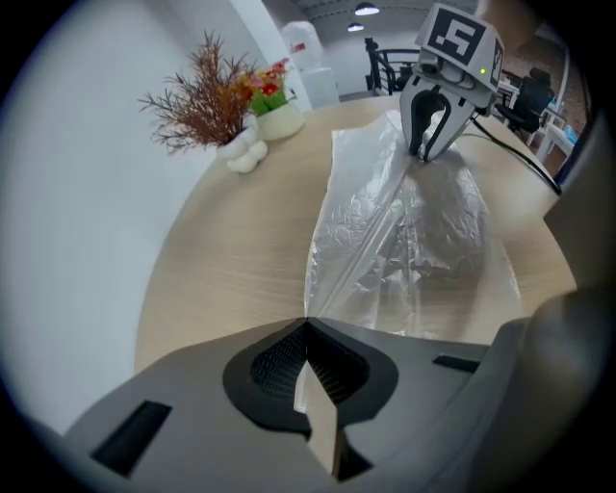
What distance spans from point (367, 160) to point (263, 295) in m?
0.217

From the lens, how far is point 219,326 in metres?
0.162

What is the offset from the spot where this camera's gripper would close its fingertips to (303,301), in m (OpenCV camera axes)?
(-0.008, 0.002, 0.027)

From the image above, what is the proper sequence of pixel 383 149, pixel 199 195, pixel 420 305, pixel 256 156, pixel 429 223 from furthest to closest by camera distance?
pixel 199 195, pixel 256 156, pixel 383 149, pixel 429 223, pixel 420 305

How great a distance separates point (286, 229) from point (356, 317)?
12.8cm

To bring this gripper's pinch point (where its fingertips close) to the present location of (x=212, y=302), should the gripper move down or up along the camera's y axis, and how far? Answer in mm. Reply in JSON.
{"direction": "down", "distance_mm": 32}

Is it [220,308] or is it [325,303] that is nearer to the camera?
[325,303]

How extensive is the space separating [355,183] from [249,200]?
0.607ft

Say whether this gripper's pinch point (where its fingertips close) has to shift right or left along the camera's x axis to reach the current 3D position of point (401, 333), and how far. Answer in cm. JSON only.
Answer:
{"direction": "right", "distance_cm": 6.8}

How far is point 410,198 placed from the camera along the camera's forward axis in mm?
136

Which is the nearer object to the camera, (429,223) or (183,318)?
(429,223)

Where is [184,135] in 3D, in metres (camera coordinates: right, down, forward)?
(-0.218, -0.201, 0.183)

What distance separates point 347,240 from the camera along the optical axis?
5.64 inches

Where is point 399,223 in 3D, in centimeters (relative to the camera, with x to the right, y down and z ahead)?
(9.9, -2.2, 13.2)

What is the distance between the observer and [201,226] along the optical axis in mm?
300

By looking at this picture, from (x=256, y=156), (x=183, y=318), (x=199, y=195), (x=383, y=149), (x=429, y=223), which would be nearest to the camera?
(x=429, y=223)

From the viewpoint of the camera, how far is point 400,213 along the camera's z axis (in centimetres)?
13.5

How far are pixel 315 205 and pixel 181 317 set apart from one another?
302 mm

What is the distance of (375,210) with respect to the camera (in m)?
0.144

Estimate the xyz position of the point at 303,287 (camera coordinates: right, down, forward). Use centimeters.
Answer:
(0.0, 4.2, 14.2)

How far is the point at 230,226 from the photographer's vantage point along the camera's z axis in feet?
0.798

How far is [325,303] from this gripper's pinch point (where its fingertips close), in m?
0.024

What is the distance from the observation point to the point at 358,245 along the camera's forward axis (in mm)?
138

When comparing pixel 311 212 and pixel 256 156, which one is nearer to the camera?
pixel 311 212

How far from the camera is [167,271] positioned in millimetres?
303

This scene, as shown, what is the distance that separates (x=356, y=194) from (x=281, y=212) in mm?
103

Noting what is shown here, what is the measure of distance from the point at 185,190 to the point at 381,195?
2.023 ft
